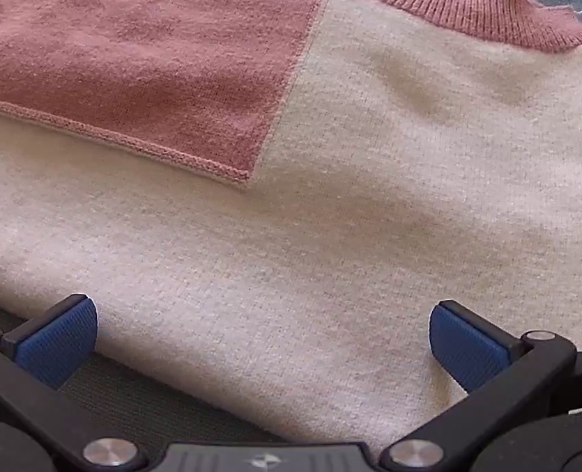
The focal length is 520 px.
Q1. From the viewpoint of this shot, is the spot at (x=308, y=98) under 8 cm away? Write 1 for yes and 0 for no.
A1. 0

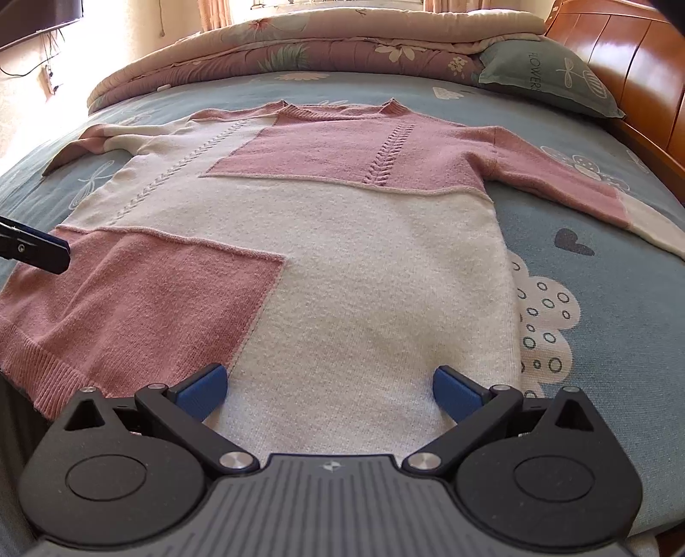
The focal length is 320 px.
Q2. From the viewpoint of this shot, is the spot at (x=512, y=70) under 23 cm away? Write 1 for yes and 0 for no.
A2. 0

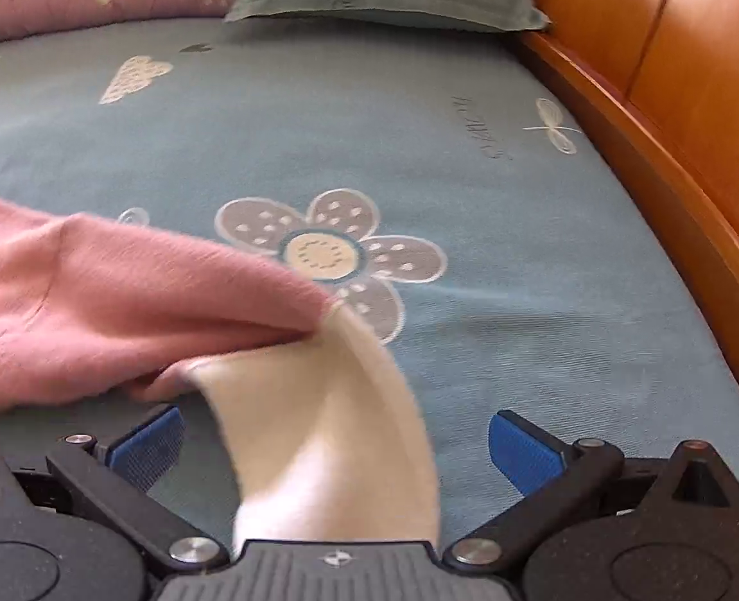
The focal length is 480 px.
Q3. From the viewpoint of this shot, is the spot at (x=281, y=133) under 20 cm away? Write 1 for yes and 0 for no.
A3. 0

